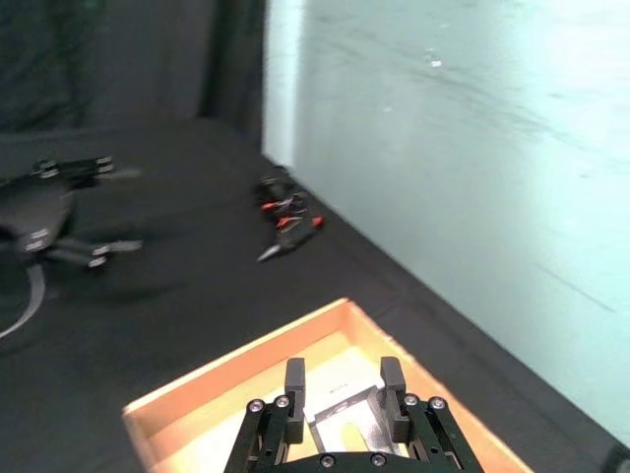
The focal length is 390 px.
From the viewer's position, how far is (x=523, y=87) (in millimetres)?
578

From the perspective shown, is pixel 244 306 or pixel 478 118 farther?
pixel 478 118

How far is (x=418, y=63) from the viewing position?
2.346 ft

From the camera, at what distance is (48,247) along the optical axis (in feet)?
0.93

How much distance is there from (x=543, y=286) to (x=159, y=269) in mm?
583

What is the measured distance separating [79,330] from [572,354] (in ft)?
2.27

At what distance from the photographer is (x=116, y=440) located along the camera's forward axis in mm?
276

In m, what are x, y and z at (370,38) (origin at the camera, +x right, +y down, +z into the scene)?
(0.116, -0.409, 0.795)

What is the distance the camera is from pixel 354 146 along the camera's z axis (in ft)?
3.00

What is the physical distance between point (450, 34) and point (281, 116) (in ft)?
1.74

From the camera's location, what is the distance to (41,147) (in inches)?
23.63

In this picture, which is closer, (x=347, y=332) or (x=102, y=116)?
(x=347, y=332)

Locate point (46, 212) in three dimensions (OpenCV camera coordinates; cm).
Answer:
(-20.5, -1.9, 29.4)

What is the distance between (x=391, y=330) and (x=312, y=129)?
741mm

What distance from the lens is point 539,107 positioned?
0.57m

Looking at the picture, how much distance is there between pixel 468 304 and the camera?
2.499ft

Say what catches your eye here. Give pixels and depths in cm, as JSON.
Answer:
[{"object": "angle iron", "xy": [341, 414], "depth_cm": 14.8}]

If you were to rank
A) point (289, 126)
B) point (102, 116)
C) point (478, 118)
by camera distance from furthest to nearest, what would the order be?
point (289, 126) → point (102, 116) → point (478, 118)
